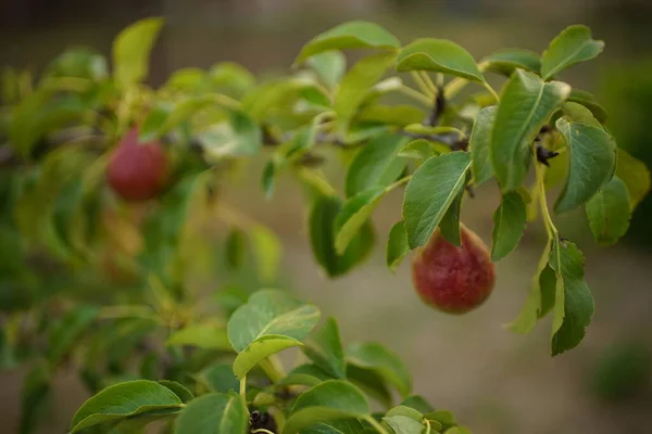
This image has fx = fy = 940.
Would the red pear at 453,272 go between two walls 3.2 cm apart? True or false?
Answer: False.
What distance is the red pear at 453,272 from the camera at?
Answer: 64.7 cm.
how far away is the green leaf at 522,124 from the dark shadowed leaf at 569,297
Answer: 11.8 cm.
